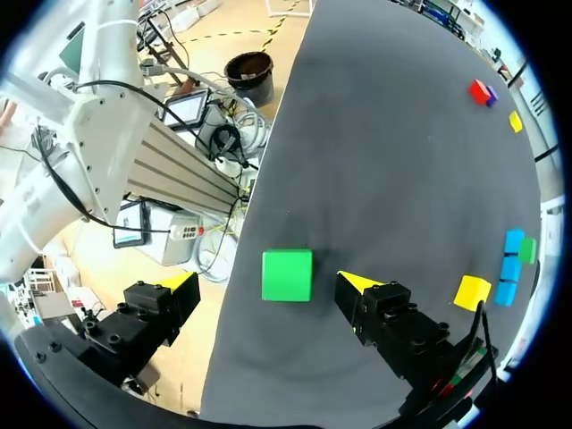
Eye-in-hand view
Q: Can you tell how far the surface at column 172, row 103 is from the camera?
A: Roughly 69.0 centimeters from the viewpoint.
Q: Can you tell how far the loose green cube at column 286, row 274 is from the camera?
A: Roughly 10.3 centimeters from the viewpoint.
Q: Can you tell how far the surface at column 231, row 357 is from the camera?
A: Roughly 12.8 centimeters from the viewpoint.
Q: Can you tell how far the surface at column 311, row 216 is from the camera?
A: Roughly 13.7 centimeters from the viewpoint.
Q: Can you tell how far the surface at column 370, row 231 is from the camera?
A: Roughly 12.9 centimeters from the viewpoint.
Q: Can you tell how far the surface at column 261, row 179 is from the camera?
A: Roughly 14.7 centimeters from the viewpoint.
